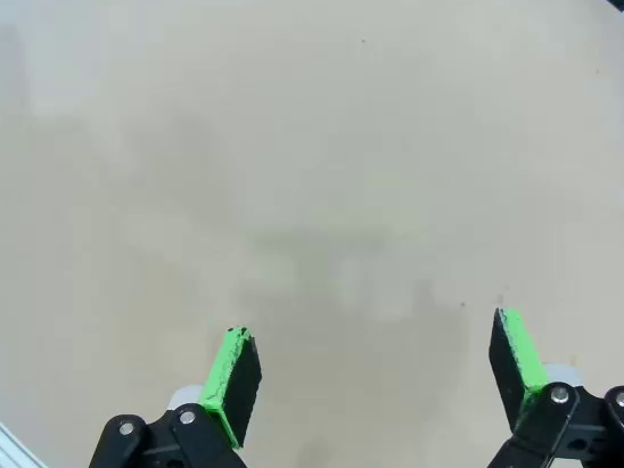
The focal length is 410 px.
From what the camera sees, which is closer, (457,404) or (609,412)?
(609,412)

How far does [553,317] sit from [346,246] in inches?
6.03

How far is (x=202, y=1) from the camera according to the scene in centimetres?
26.5

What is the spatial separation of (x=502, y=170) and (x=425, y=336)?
0.122 metres

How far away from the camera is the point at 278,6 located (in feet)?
0.869

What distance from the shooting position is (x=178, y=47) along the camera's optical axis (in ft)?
0.856

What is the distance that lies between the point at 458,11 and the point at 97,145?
27.9 cm

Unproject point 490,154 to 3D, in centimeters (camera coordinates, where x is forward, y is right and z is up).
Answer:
(25.6, 11.9, 5.4)

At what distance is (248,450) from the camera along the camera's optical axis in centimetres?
23.7

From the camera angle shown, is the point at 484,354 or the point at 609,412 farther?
the point at 484,354

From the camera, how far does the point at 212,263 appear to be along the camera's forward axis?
0.248m

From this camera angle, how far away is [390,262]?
0.817 ft

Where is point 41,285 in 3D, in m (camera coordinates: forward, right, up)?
(0.245, -0.189, -0.036)

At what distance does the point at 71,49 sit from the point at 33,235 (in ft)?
0.472

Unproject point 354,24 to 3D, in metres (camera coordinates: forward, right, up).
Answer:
(0.264, 0.029, 0.147)

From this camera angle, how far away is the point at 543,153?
25.7 cm

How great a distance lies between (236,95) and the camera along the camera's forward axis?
25.8 centimetres

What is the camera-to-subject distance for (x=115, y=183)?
252 mm

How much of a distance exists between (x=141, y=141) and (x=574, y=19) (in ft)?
1.178

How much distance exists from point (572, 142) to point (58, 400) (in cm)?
41.6

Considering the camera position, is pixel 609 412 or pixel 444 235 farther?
pixel 444 235
